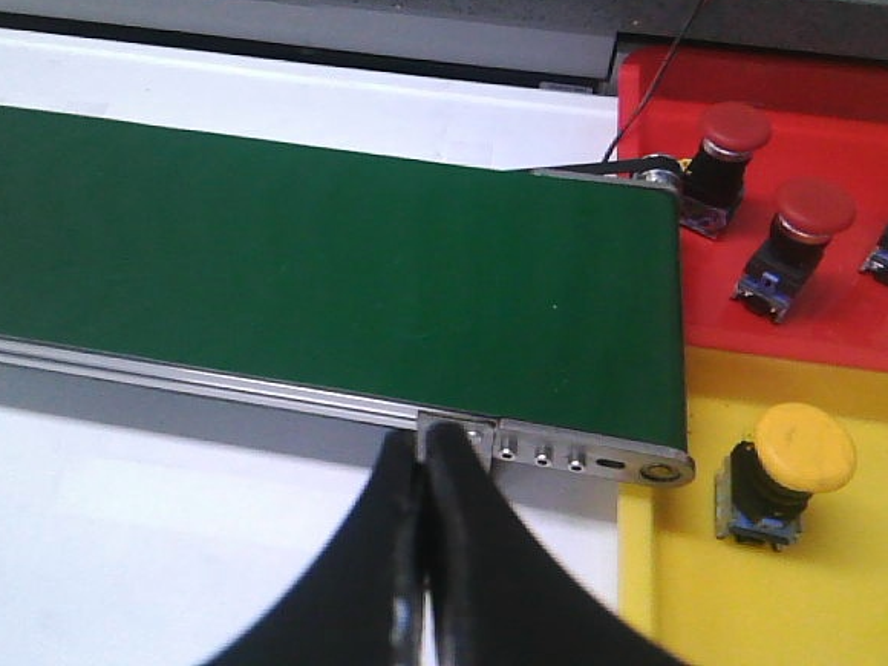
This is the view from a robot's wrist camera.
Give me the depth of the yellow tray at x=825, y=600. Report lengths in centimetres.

It's about 32.7cm away.

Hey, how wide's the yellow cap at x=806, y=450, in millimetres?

Looks like 36mm.

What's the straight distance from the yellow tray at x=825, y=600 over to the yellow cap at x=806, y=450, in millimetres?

Close to 84mm.

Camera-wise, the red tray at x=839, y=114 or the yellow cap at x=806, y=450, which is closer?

the yellow cap

